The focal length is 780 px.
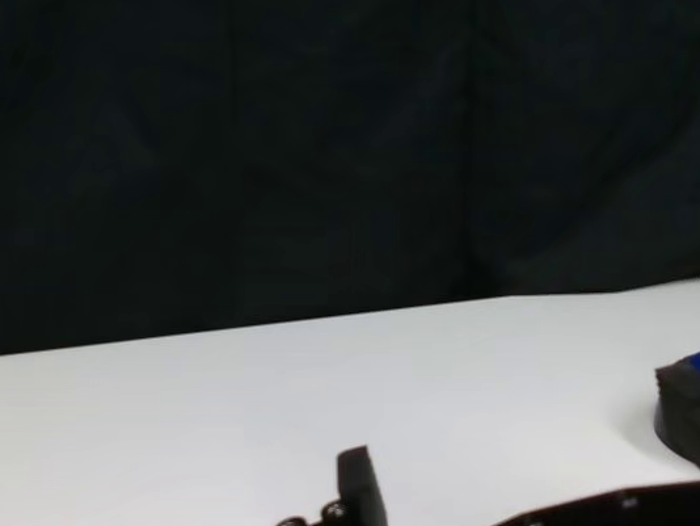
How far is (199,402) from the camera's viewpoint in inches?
17.14

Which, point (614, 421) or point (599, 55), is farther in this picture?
point (599, 55)

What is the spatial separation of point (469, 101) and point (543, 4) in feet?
0.250

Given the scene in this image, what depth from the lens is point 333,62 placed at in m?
0.501

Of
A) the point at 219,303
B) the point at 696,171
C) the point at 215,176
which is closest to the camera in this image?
the point at 215,176

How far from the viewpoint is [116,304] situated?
519 mm

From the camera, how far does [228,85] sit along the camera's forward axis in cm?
48.4

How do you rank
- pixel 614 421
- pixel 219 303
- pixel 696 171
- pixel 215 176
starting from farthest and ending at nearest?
pixel 696 171 > pixel 219 303 > pixel 215 176 > pixel 614 421

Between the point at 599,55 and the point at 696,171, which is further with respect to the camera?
the point at 696,171

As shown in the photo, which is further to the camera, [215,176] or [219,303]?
[219,303]

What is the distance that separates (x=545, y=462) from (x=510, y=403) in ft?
0.202

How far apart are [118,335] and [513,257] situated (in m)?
0.289

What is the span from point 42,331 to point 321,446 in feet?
0.764

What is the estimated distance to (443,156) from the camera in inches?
21.92

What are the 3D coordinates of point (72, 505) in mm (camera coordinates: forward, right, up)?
(338, -120, -105)

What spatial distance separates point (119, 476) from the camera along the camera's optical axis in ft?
1.179

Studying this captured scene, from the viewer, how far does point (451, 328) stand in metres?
0.528

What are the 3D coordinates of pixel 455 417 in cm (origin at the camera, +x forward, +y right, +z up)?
(40.4, 5.4, -8.0)

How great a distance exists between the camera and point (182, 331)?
0.540m

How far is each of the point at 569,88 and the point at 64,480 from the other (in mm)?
403

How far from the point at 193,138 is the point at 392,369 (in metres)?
0.188

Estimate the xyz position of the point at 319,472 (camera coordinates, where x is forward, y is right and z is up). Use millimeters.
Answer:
(355, -14, -95)

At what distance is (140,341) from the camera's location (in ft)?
1.739
